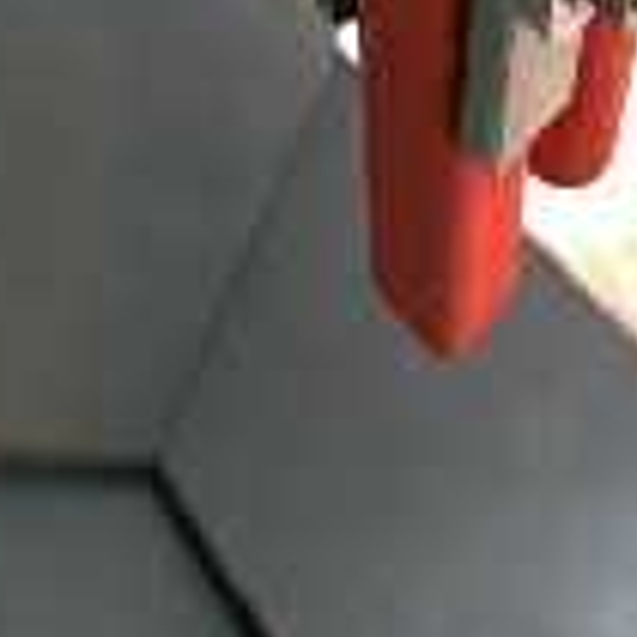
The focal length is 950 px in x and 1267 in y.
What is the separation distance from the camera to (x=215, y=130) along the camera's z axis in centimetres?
45.1

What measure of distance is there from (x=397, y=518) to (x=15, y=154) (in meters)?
0.182

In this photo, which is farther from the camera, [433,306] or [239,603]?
[239,603]

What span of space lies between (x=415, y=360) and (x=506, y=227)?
265 mm

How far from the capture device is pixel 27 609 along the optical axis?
31.3 centimetres

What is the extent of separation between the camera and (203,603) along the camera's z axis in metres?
0.376

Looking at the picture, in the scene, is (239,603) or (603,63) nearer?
(603,63)

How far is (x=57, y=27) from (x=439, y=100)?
27.8 cm

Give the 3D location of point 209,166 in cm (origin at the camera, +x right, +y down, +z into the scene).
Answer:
(-5.0, -5.4, 44.6)

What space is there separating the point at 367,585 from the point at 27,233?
0.163 meters

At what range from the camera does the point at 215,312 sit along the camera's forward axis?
1.454ft

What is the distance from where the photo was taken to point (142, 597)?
0.355m

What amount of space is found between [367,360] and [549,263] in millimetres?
102

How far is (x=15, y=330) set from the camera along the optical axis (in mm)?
352

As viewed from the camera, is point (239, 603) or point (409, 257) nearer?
point (409, 257)

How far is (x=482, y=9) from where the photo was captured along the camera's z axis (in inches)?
4.55

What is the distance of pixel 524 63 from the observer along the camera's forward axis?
12.1 centimetres

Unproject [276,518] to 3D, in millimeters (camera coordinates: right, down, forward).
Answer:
(-16, 60, 392)

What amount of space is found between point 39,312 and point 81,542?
0.065m

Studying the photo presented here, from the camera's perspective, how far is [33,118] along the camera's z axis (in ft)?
1.189

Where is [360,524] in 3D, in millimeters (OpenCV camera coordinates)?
(18, 62, 389)
